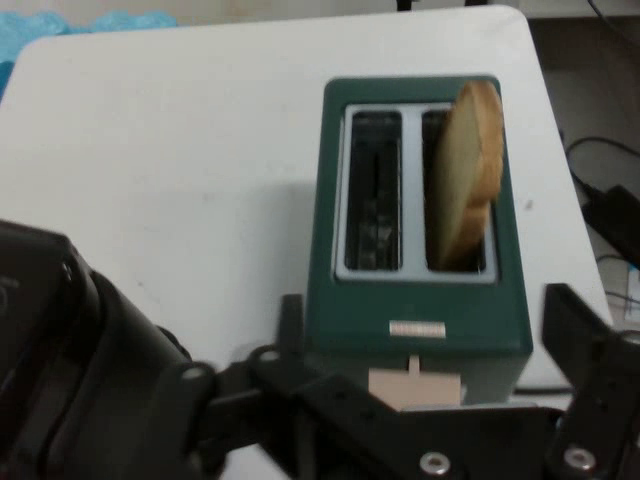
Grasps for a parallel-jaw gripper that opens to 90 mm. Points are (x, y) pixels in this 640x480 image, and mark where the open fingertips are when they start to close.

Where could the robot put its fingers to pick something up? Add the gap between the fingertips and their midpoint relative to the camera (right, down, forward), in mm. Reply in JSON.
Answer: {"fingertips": [[443, 154], [514, 153]], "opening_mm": 43, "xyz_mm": [98, -53, 376]}

